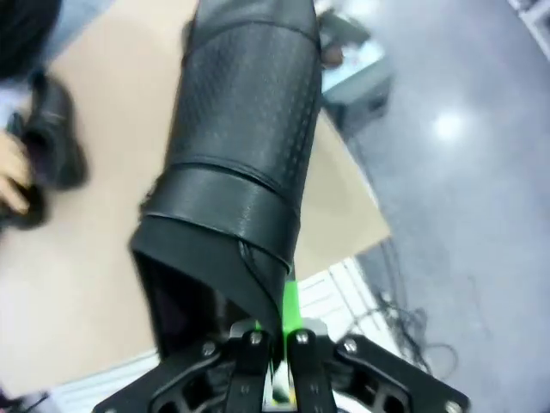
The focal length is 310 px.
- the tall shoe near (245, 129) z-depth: 4.8 inches
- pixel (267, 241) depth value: 4.5 inches
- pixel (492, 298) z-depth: 47.9 inches
